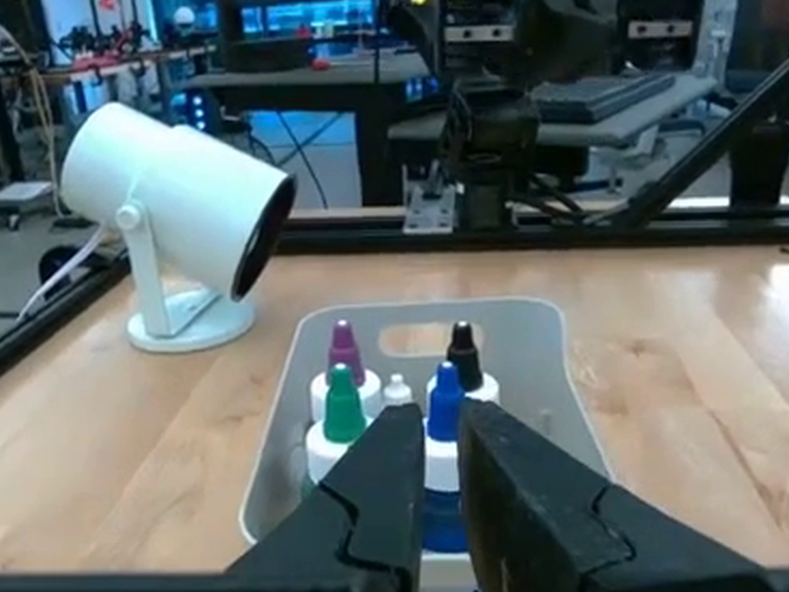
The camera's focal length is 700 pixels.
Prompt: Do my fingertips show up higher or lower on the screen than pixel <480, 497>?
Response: Higher.

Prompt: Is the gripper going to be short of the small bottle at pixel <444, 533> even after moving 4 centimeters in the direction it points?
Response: Yep.

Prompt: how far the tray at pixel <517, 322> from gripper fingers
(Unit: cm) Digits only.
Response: 28.1

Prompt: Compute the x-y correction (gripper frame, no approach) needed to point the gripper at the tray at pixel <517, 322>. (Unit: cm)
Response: right: 7.1, then down: 8.8

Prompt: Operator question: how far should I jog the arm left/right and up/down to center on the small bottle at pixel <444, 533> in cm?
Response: right: 1.5, then down: 9.7

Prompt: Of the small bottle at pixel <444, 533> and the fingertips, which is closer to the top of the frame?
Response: The fingertips.

